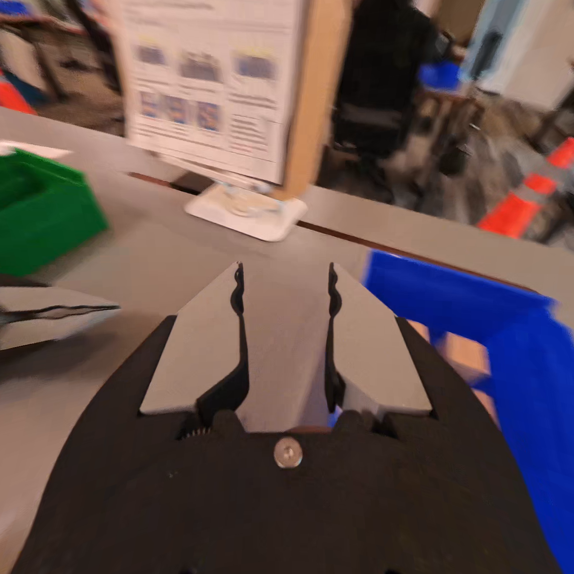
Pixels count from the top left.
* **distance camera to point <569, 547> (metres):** 0.2
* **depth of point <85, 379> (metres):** 0.3
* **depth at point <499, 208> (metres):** 1.5
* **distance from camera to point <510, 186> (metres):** 2.4
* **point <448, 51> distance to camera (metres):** 1.4
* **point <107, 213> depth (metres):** 0.5
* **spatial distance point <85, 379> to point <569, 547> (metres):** 0.5
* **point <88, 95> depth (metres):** 3.5
